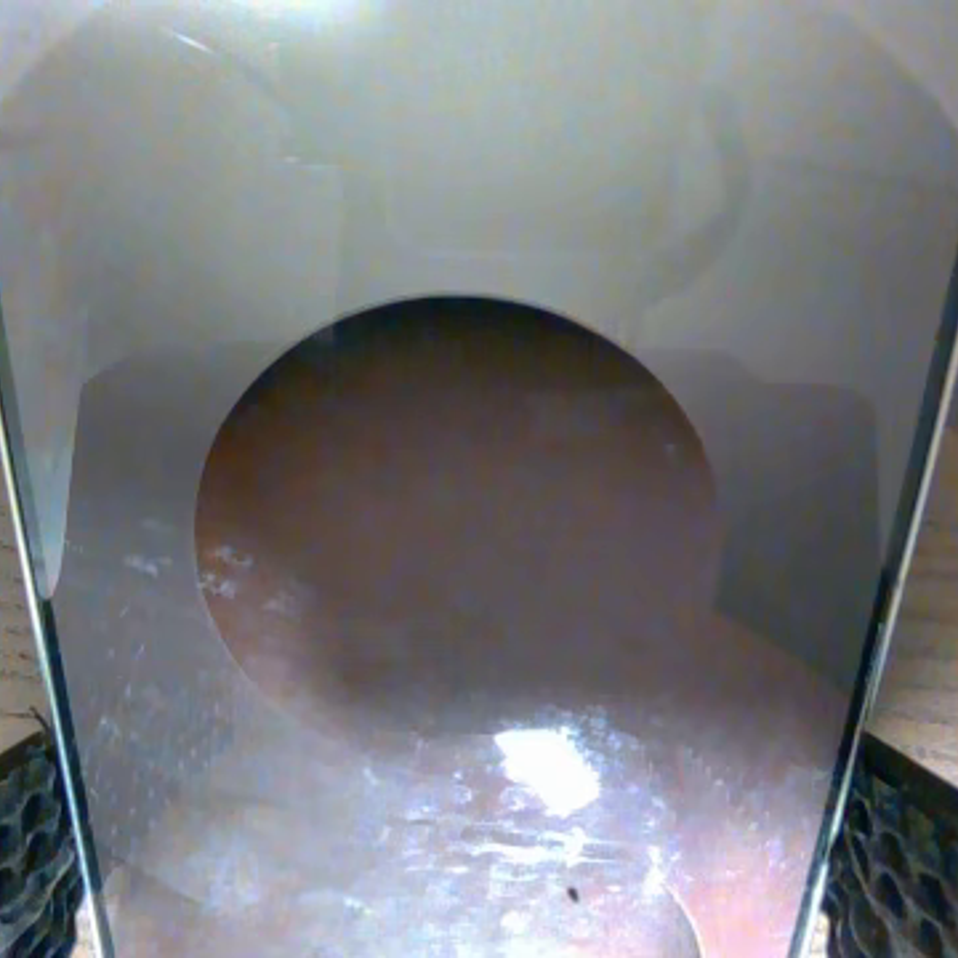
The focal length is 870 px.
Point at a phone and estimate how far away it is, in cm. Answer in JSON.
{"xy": [472, 280], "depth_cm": 7.1}
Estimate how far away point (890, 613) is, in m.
0.09
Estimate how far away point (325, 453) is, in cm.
7.7
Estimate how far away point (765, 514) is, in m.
0.08
